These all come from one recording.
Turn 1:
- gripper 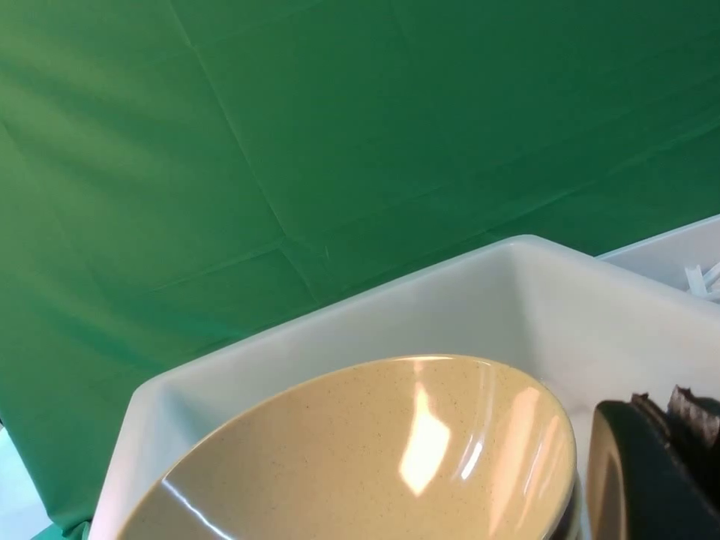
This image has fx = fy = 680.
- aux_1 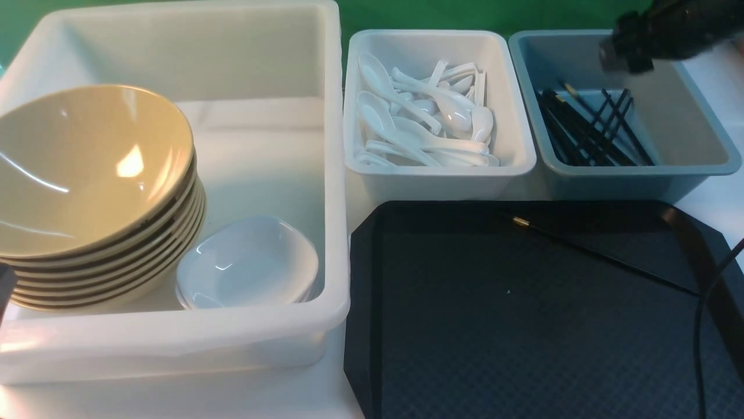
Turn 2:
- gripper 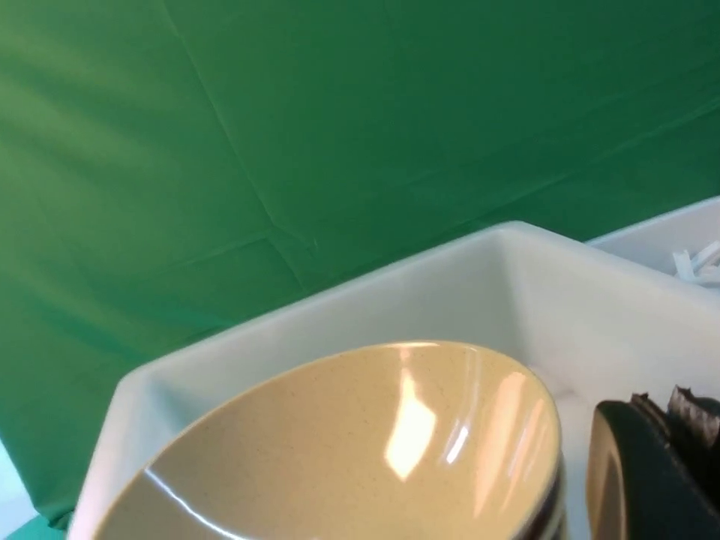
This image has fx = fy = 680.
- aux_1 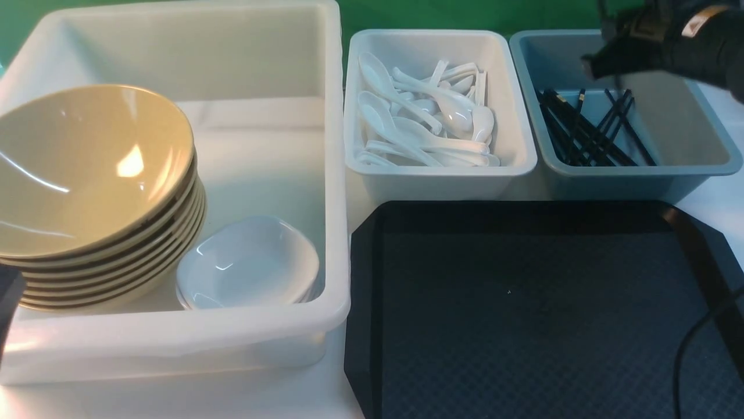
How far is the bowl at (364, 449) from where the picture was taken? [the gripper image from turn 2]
15.8 in
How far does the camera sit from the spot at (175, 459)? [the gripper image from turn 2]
15.0 in
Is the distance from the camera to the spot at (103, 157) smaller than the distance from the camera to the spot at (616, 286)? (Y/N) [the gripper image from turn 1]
N
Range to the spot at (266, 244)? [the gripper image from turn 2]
26.5 in
